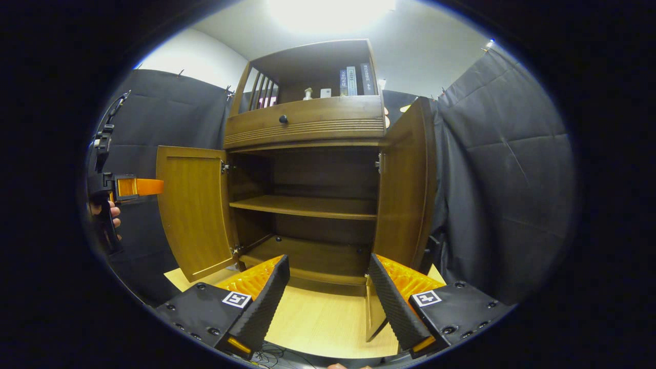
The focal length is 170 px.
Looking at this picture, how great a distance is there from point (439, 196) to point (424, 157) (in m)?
1.090

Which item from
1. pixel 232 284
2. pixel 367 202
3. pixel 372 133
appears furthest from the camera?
pixel 367 202

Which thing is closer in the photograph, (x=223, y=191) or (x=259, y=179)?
(x=223, y=191)

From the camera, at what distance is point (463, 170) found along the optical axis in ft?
2.553

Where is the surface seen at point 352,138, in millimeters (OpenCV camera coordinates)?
(61, -147, 406)

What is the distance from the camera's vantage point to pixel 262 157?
733mm

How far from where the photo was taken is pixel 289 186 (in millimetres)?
810

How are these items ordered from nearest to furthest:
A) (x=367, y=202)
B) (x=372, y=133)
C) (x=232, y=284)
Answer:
(x=232, y=284), (x=372, y=133), (x=367, y=202)

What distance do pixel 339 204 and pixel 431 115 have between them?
46.3 centimetres

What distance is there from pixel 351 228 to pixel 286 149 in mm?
528

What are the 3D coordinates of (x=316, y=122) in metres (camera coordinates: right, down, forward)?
(-0.033, -0.205, 0.418)

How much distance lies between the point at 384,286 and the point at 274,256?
65.7 centimetres

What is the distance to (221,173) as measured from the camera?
0.508 metres

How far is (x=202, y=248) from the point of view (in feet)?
1.358

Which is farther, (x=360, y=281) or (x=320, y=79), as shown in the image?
(x=320, y=79)

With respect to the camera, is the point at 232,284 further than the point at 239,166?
No

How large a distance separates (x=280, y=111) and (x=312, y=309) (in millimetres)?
747

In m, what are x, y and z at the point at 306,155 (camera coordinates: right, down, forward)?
(-0.110, -0.184, 0.773)

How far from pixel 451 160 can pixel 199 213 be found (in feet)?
4.560

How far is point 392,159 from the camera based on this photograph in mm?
270

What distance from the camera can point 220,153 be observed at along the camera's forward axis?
48.9 cm

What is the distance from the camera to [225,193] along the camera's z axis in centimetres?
53.8

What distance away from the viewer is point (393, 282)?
0.301ft
